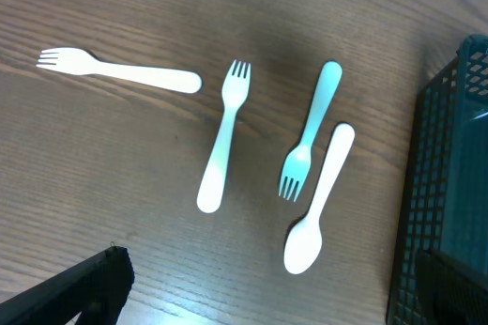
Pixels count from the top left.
<question>From this camera angle, which side of the white fork at pixel (72, 61) should you search to find the white utensil handle at pixel (343, 136): right or left?</question>
<answer>right</answer>
<question>Suppose a robot labels objects in order along a horizontal pass, and the pale fork at pixel (235, 89) gets a later label than the white fork at pixel (72, 61). Did it start at the right or left?</question>
<answer>left</answer>
<question>To get the pale fork at pixel (235, 89) sliding toward the white utensil handle at pixel (343, 136), which side of it do I hit, right or left, camera view?</question>
<answer>left</answer>
<question>In a Cartesian frame with y pointing up over the image, would subtracting the y of the white utensil handle at pixel (343, 136) from the y of the white fork at pixel (72, 61) give a positive or negative number?</question>
<answer>positive</answer>
